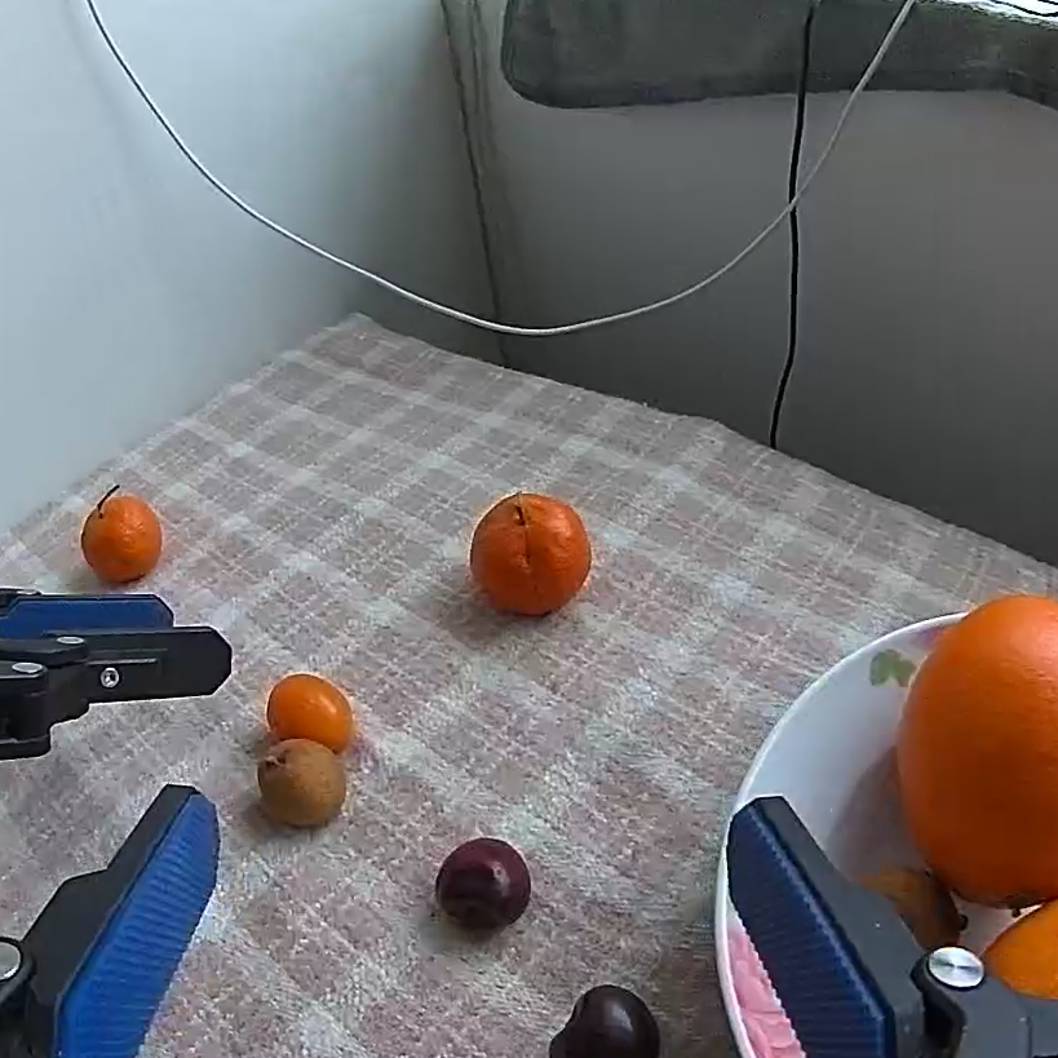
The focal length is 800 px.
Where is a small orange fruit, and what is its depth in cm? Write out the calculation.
Location: (534, 556)
Endpoints: (470, 554), (591, 554)
Size in the image = 591 - 470 = 121 px
Physical size ≈ 4.0 cm
Distance from the camera = focal length * physical size / size in the image = 800 * 4.0 / 121 = 26.4 cm
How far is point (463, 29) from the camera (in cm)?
43.3
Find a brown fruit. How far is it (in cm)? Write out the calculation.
Location: (297, 771)
Endpoints: (301, 739), (301, 826)
Size in the image = 826 - 739 = 87 px
Physical size ≈ 2.5 cm
Distance from the camera = focal length * physical size / size in the image = 800 * 2.5 / 87 = 23.0 cm
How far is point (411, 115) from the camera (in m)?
0.456
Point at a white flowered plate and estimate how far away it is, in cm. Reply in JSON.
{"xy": [828, 755], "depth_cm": 18.5}
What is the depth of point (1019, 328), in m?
0.300
